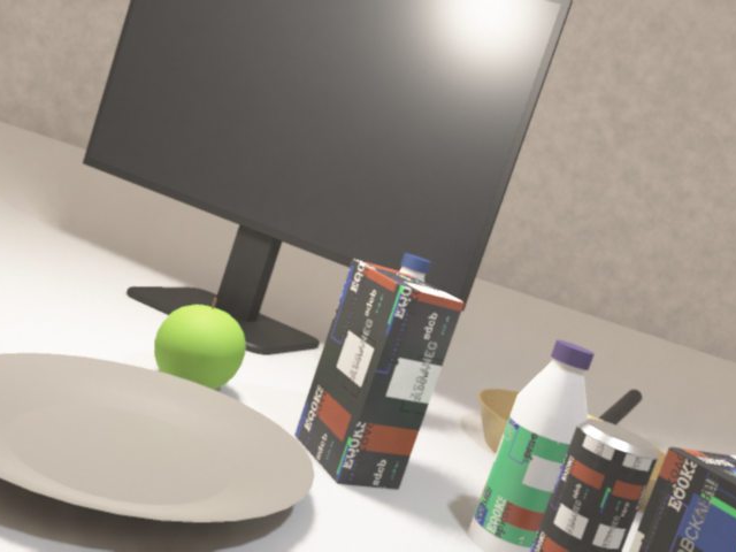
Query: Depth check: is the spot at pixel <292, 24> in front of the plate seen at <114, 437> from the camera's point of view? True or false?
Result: false
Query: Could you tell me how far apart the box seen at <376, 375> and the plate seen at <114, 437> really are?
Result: approx. 19.7 centimeters
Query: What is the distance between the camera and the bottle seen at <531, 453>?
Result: approx. 57.9 centimeters
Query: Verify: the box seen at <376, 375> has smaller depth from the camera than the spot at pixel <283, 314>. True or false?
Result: true
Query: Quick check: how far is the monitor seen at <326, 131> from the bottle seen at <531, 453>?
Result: approx. 54.5 centimeters
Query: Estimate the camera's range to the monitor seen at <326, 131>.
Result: approx. 99.1 centimeters
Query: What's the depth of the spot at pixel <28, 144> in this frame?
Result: approx. 253.3 centimeters
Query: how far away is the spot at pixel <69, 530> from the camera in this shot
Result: approx. 44.4 centimeters
